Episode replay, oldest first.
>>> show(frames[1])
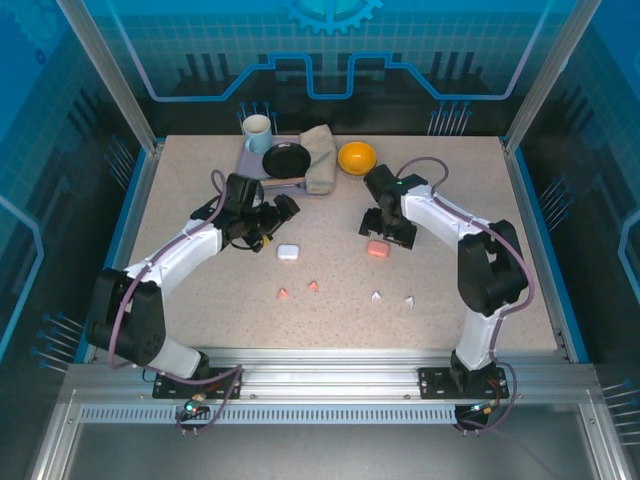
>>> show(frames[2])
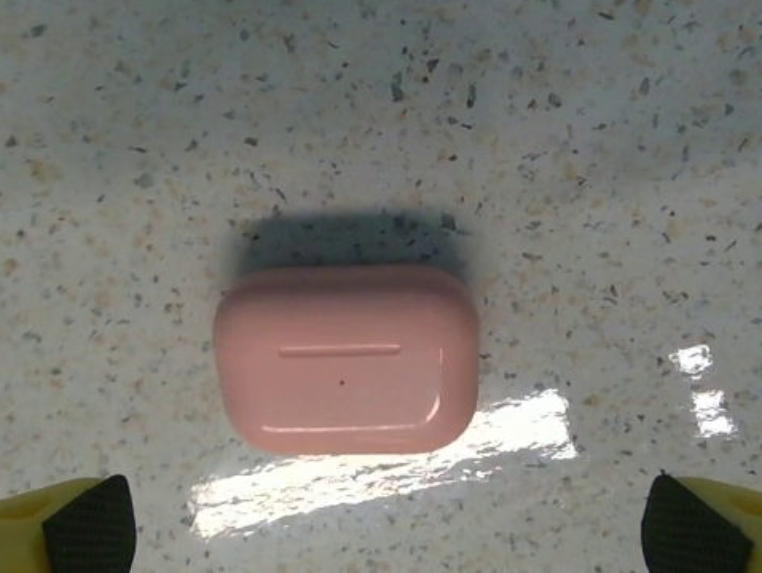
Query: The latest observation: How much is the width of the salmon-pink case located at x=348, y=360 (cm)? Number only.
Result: 5.8
